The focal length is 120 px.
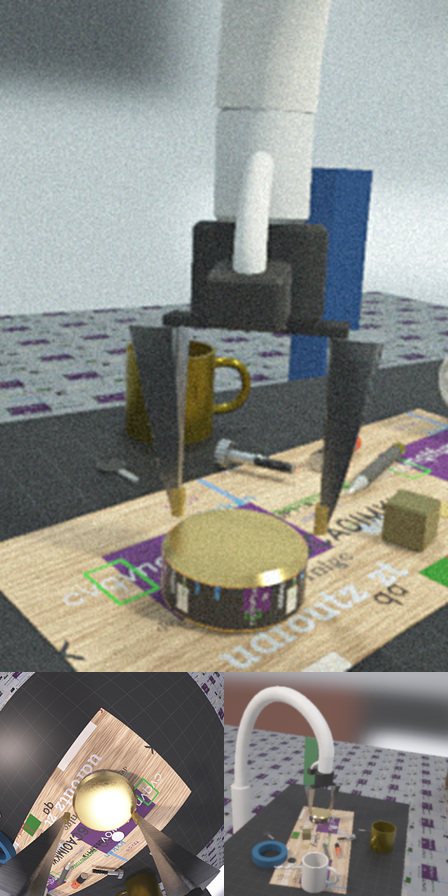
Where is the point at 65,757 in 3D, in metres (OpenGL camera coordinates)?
(-0.068, 0.039, -0.164)

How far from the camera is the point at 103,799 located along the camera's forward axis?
14.9cm

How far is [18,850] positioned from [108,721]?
1.092 ft

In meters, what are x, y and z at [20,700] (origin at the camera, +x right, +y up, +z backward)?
(-0.153, 0.145, -0.129)

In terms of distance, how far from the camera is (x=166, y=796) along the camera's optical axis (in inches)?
7.83

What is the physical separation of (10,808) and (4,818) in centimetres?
3.9

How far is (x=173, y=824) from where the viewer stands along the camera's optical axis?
8.57 inches

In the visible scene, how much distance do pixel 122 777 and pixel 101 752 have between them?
51 mm

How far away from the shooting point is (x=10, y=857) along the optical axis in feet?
0.561

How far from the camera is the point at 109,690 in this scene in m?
0.149

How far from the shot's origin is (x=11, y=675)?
57.3 centimetres

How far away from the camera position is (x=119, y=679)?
0.146m

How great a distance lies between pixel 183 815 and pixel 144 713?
0.669ft

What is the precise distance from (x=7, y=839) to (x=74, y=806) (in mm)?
215

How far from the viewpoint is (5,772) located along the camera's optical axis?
0.155 meters

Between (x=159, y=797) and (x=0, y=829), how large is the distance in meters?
0.342

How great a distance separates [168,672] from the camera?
148 millimetres

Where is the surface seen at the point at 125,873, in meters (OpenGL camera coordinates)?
(0.040, -0.213, -0.237)
